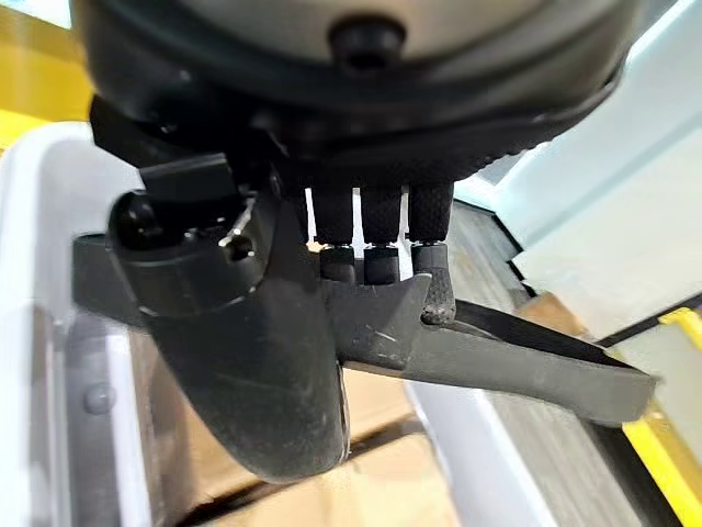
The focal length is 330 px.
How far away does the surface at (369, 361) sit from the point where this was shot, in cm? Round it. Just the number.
8
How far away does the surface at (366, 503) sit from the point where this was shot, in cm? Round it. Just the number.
34
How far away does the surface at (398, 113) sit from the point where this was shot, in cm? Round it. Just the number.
5
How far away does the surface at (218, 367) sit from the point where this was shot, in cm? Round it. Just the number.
6
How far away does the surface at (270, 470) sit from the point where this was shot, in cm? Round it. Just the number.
8
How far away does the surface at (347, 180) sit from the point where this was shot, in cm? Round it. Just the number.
7
